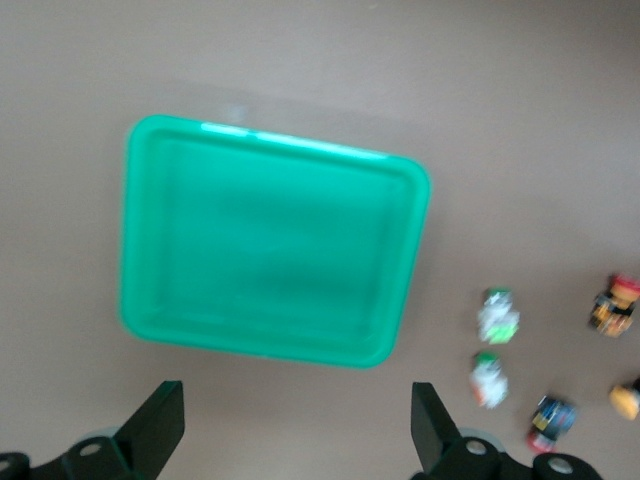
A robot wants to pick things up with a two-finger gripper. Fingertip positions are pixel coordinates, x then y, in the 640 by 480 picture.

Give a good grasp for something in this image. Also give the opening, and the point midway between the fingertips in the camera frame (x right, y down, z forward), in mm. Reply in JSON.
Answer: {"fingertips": [[466, 380], [507, 372]], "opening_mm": 58, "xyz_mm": [225, 182, 530]}

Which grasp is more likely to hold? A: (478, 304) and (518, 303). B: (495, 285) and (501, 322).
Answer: A

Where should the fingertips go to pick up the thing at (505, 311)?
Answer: [[474, 317], [523, 314]]

